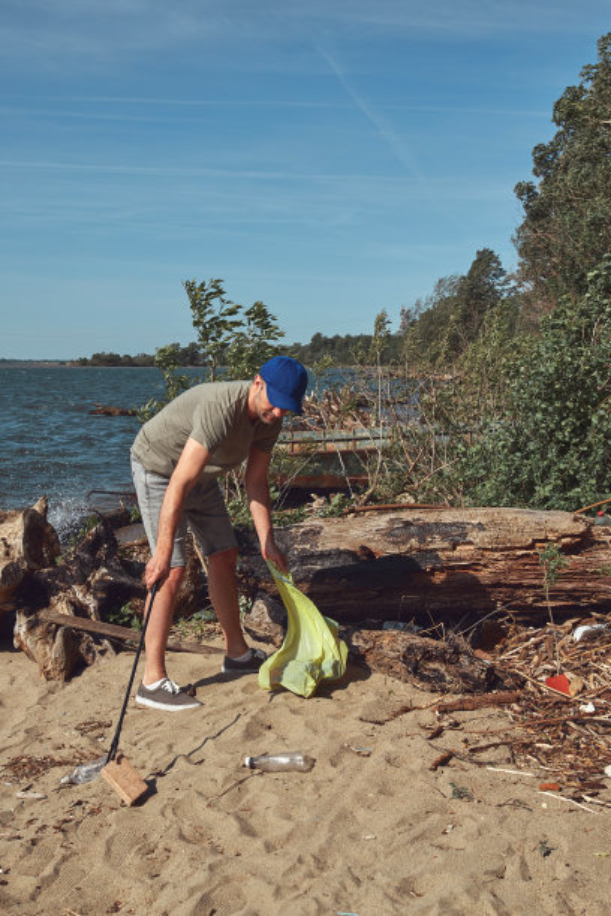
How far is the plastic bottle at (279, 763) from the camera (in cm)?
350.4
